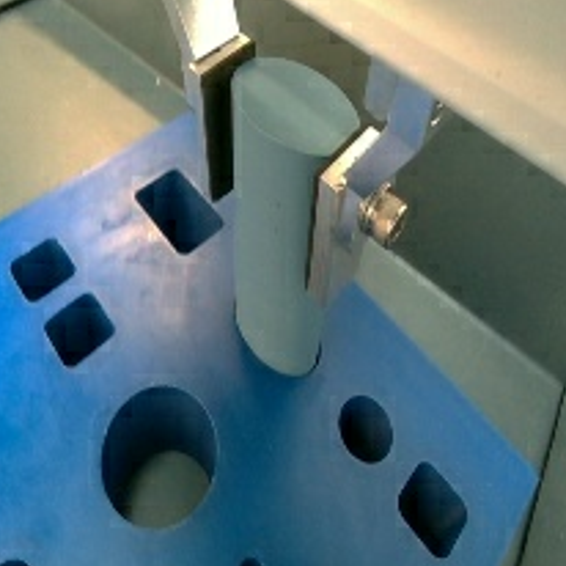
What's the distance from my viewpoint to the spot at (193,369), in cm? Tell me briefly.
The camera is 18.4 cm from the spot at (193,369).

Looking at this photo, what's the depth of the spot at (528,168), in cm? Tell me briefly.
The spot at (528,168) sits about 24.6 cm away.

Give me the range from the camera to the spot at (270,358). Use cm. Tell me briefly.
Looks like 18.3 cm.

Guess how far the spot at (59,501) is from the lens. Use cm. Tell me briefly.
It's 14.7 cm away.

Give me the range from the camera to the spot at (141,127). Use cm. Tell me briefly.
Somewhere near 32.5 cm.

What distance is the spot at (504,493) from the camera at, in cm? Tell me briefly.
18.5 cm, roughly.

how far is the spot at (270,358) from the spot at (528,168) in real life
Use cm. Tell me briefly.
It comes to 17.0 cm.

